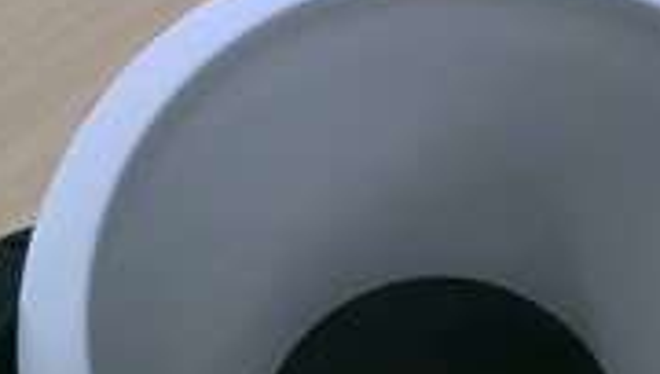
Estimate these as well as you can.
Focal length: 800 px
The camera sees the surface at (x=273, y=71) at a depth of 9.4 cm.
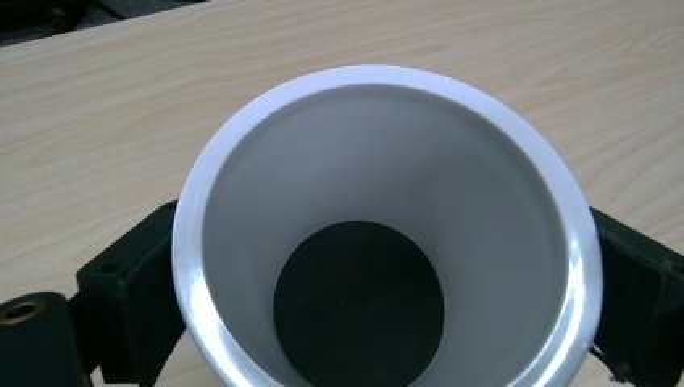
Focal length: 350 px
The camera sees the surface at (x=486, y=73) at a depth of 22.9 cm.
